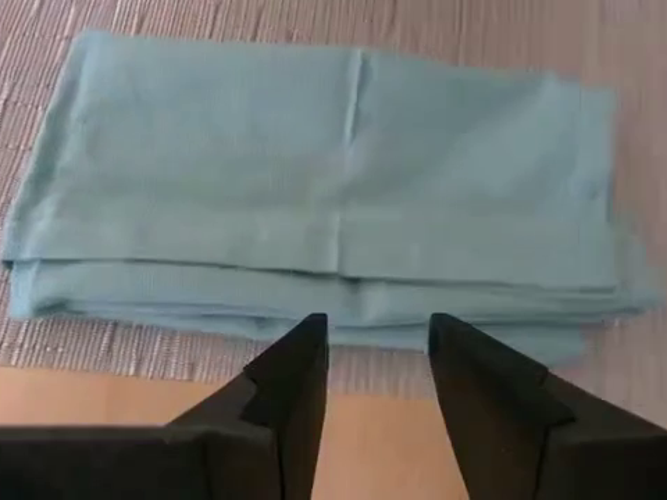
**What is the longest measurement of the cloth?**
About 26.7 centimetres.

**The cloth is how far from the camera?**
Looks like 19.7 centimetres.

